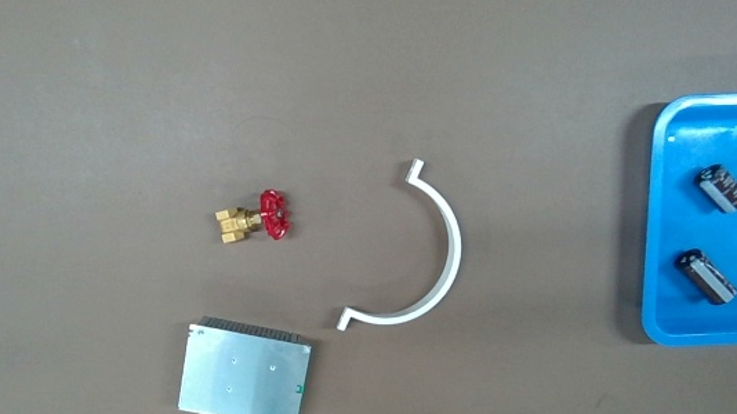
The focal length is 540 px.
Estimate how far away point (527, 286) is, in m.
0.59
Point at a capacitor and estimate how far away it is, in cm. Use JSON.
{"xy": [694, 262], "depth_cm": 56.3}
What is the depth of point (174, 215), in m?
0.58
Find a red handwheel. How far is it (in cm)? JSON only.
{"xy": [273, 213], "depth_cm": 53.8}
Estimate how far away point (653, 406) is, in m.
0.62
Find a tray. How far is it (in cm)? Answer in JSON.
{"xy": [703, 130], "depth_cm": 56.6}
